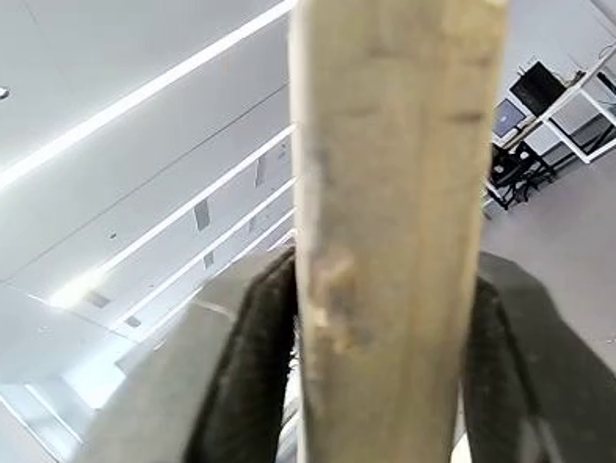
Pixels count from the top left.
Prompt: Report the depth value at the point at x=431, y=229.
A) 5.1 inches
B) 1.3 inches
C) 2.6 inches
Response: C

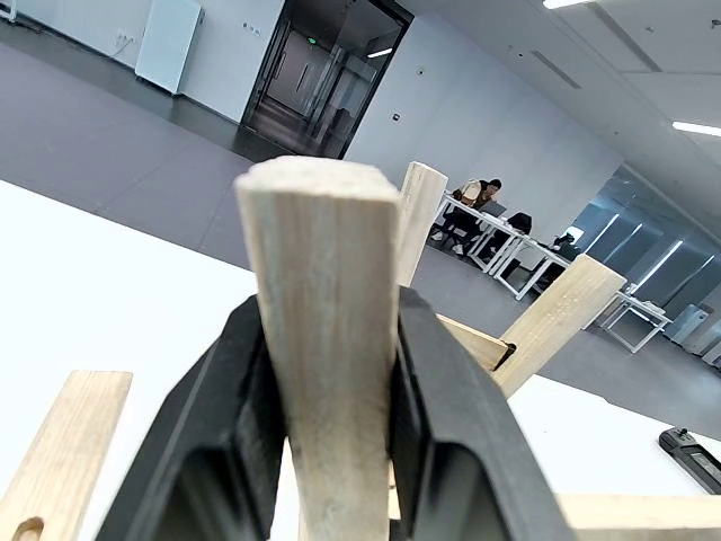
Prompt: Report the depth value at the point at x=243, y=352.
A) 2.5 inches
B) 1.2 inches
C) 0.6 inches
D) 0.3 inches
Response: A

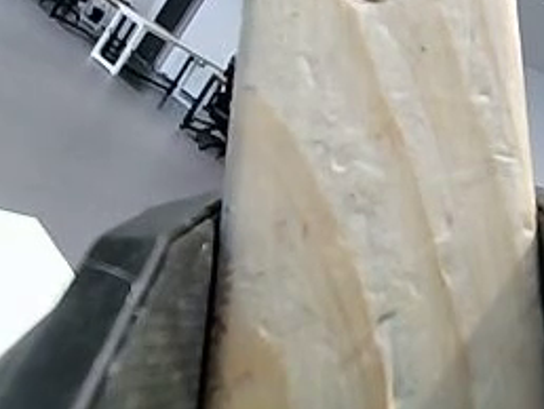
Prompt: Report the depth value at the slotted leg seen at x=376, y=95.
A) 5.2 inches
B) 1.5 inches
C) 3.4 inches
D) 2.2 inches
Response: C

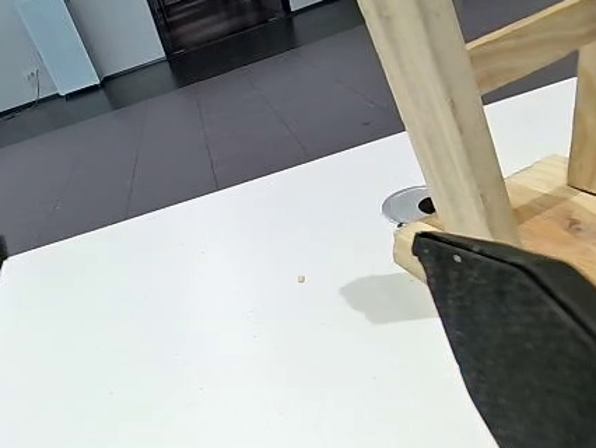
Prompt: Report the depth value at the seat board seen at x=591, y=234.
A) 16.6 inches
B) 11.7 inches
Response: B

